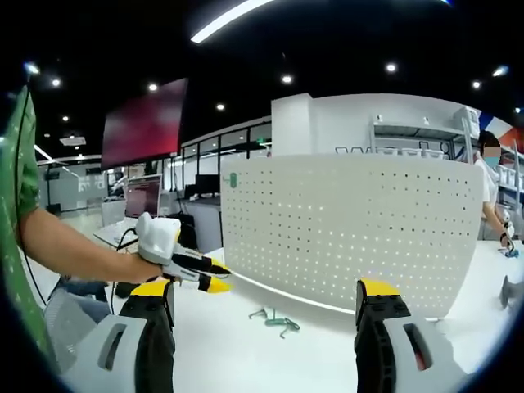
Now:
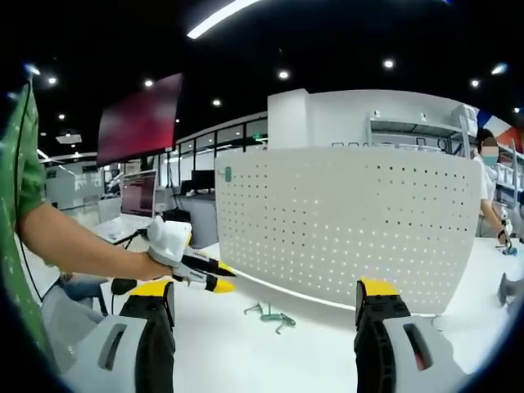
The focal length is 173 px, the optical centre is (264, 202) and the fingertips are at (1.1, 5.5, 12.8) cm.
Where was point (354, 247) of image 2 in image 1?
[357, 253]
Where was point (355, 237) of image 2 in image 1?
[359, 242]
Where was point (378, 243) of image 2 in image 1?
[381, 249]
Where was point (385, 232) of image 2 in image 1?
[388, 238]
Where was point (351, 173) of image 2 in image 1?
[355, 180]
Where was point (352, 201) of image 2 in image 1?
[356, 208]
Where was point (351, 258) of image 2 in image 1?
[355, 263]
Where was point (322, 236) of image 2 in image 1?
[326, 242]
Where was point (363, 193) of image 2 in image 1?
[366, 200]
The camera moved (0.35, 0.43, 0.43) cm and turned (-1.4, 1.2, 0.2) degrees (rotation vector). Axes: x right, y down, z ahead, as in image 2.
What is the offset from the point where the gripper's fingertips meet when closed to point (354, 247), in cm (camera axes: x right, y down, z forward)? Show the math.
In image 1: (357, 253)
Lens distortion: too large to triangulate
Estimated depth ~ 31.7 cm
Right of the camera ~ 18.5 cm
Down from the camera ~ 9.4 cm
From the fingertips = (right, down, depth) - fingertips = (18.5, 9.4, 31.7) - (1.1, 5.5, 12.8) = (17.4, 3.9, 18.9) cm
If I closed now, would that point be between the fingertips? no
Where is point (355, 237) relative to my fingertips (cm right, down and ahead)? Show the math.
In image 1: (359, 242)
Lens distortion: too large to triangulate
Estimated depth ~ 31.3 cm
Right of the camera ~ 18.5 cm
Down from the camera ~ 7.0 cm
From the fingertips = (right, down, depth) - fingertips = (18.5, 7.0, 31.3) - (1.1, 5.5, 12.8) = (17.4, 1.5, 18.5) cm
If I closed now, would that point be between the fingertips? no
